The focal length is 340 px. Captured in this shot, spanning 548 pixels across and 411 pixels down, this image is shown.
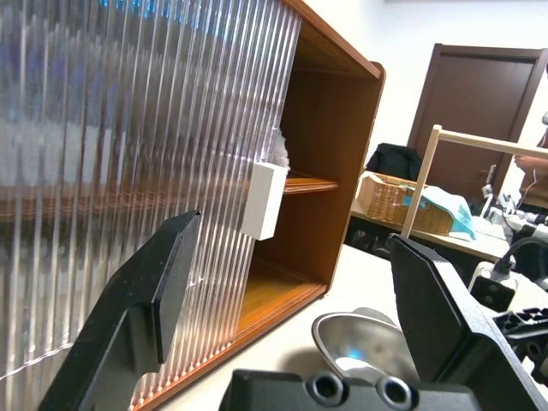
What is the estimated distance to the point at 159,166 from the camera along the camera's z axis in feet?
0.641

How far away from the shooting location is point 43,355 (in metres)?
0.168

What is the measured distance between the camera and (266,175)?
26.4 centimetres

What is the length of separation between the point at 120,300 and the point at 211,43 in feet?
0.573

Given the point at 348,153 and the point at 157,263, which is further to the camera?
the point at 348,153

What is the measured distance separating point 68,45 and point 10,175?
0.059 meters

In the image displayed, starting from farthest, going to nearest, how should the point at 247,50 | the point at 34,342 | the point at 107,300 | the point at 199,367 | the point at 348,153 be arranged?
the point at 348,153 > the point at 199,367 > the point at 247,50 > the point at 34,342 > the point at 107,300

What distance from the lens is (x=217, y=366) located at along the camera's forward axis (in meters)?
0.325

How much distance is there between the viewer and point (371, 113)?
438mm

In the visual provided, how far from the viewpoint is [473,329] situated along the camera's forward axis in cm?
7.1

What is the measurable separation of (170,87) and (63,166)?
0.070 m

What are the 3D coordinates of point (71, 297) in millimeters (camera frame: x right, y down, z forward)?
(-105, 47, 173)

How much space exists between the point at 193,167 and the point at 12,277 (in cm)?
11.1

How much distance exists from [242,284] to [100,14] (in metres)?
0.231

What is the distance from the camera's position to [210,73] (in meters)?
0.206

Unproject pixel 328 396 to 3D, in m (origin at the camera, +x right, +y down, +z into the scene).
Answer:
(0.009, 0.033, 0.057)

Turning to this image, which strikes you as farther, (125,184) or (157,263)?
(125,184)

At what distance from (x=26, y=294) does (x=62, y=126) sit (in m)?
0.080

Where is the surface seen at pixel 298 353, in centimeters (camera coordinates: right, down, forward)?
(2.7, 16.5, 37.6)

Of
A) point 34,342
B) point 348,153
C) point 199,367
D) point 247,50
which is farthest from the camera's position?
point 348,153

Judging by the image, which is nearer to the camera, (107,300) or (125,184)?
(107,300)

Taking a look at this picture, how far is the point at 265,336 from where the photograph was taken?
391 millimetres

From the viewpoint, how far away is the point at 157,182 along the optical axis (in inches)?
7.79
